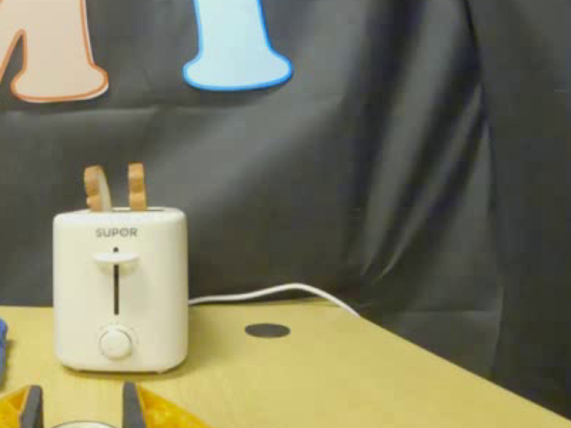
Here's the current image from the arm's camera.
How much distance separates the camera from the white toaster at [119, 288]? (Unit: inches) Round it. 15 inches
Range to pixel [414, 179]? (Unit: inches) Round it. 34 inches
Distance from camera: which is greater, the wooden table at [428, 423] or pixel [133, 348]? Pixel [133, 348]
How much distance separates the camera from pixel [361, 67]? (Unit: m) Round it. 0.81 meters
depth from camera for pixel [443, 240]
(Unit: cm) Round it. 92 centimeters
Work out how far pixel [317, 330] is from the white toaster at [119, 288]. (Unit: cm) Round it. 29 centimeters
